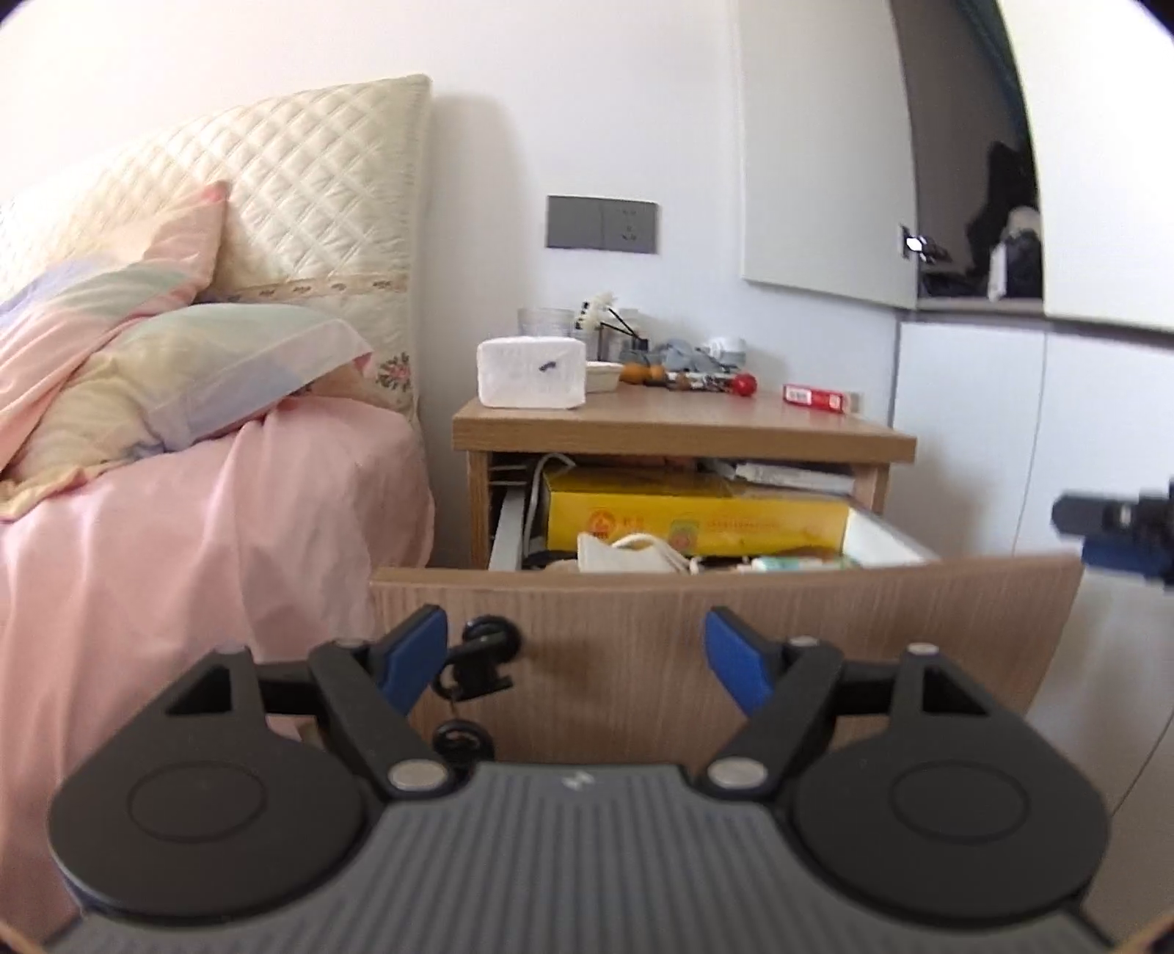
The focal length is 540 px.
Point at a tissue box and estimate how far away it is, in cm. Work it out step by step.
Position in the image: (519, 372)
Edge pixels: (478, 373), (585, 373)
Apparent size = 585 - 478 = 107 px
Physical size: about 9.0 cm
Depth = focal length * physical size / apparent size = 540 * 9.0 / 107 = 45.4 cm
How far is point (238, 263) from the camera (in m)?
0.615
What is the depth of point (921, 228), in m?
0.787
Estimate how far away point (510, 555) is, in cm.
34.8
